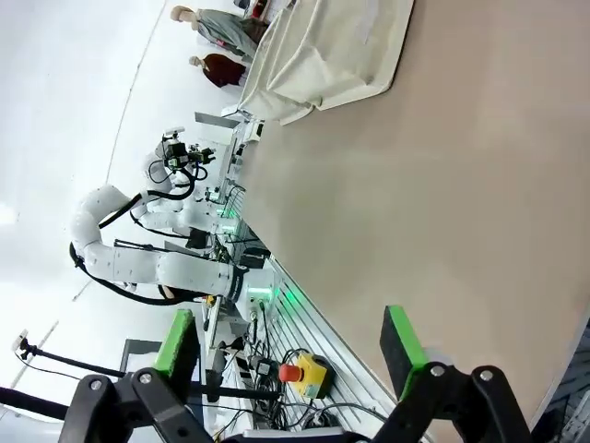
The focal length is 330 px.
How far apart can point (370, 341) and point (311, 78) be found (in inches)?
14.53

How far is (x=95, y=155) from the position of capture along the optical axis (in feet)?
13.916

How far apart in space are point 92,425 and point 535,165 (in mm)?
278

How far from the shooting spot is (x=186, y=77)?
16.509 ft

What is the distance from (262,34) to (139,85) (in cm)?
298.1

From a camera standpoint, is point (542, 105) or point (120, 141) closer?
point (542, 105)

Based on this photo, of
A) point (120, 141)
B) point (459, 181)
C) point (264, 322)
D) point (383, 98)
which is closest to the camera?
point (459, 181)

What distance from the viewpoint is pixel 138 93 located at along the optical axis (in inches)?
179.62

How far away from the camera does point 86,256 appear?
89.0 cm

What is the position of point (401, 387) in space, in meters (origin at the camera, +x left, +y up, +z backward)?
(-0.036, -0.055, -0.103)

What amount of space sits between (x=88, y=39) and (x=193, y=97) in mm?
2123

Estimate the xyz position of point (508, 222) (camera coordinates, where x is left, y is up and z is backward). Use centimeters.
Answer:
(-15.6, 0.4, -21.1)

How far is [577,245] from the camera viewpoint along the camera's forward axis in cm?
15.3

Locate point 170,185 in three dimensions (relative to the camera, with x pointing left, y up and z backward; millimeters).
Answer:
(473, 163, -1191)

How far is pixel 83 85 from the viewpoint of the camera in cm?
405.2

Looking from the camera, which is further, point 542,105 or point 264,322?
point 264,322

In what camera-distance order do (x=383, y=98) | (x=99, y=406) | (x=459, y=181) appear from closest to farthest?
(x=99, y=406), (x=459, y=181), (x=383, y=98)

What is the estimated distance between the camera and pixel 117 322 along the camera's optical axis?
12.795 ft

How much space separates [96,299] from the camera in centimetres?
408.5

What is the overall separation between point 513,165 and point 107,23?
6.099 m

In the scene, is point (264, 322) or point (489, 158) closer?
point (489, 158)

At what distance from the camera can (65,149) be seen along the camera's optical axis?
398.2 cm

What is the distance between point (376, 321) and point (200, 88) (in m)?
5.703
